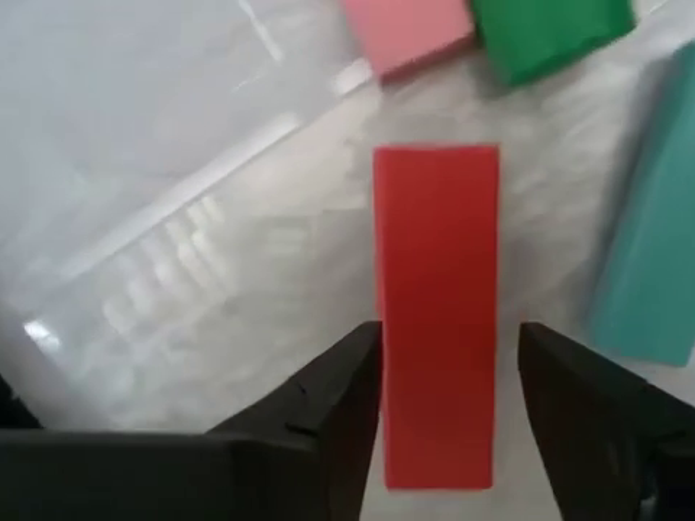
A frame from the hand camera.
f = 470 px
Is the red block at pixel (435, 313) less than 30 cm away from where the picture was taken? True or false?
true

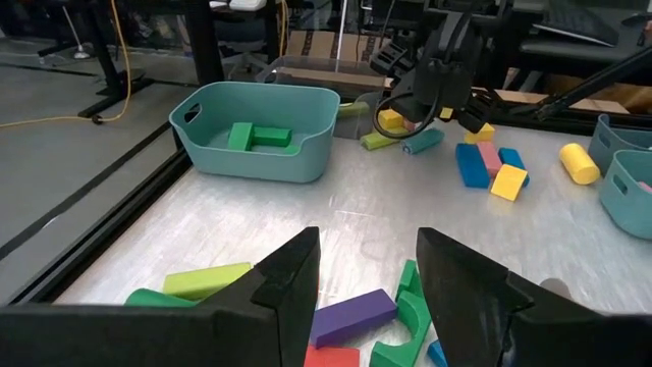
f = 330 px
Is the surface at (591, 179) less than 20 cm away from where the picture was taken? True or false?
false

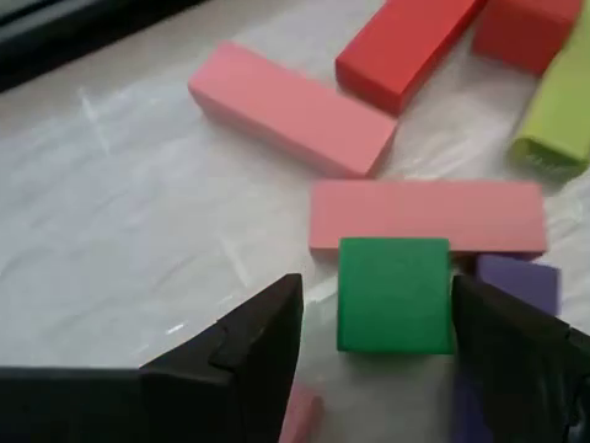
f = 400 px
Is the purple block at pixel (521, 283) less than 20 cm away from where the picture was taken? True or false?
true

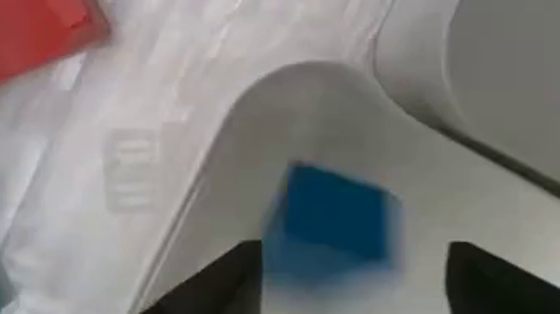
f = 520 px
Is the surface at (432, 173) less than 9.2 cm away from where the picture was taken? True or false?
false

